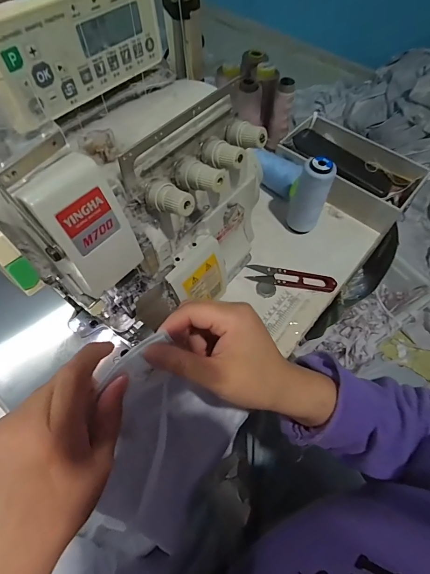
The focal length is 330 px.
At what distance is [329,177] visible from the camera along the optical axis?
0.402m

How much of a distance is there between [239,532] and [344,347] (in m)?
0.484

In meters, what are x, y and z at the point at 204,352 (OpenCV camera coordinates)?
(-0.009, 0.056, 0.282)

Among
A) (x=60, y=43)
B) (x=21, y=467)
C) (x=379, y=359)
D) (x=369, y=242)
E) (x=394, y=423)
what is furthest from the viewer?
(x=379, y=359)

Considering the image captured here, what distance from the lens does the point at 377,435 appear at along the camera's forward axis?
0.990 ft

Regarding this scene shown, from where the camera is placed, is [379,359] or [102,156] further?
[379,359]

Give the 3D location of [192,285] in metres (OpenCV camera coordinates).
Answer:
(-0.023, -0.002, 0.341)

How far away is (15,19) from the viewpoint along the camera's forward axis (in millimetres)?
206

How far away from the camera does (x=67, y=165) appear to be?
0.642 ft

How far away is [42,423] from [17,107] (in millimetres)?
212

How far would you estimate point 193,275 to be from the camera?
337 millimetres

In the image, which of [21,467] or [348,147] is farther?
[348,147]

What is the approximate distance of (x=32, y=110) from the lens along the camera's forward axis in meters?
0.238

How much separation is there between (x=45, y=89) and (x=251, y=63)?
0.410 metres

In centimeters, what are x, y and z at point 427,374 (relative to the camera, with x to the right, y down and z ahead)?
(77.9, 32.0, 120.8)

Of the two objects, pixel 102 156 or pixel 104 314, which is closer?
pixel 102 156

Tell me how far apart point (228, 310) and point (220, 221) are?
0.139 m

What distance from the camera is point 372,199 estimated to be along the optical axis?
0.459 metres

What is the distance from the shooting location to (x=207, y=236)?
0.344 metres

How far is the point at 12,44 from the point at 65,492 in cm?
28.0

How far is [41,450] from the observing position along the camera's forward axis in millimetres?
190

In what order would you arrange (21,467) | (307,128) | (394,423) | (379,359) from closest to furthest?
(21,467)
(394,423)
(307,128)
(379,359)

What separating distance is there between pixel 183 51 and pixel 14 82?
0.470m
